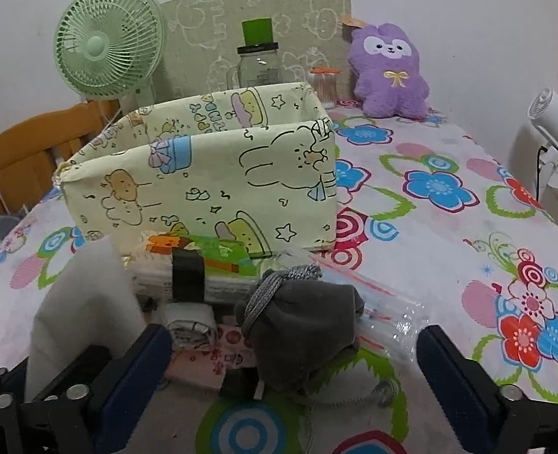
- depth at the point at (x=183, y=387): 6 inches
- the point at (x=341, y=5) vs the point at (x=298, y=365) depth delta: 14 inches
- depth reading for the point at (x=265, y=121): 12 inches
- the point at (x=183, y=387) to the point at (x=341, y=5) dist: 26 inches
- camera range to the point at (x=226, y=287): 6 inches
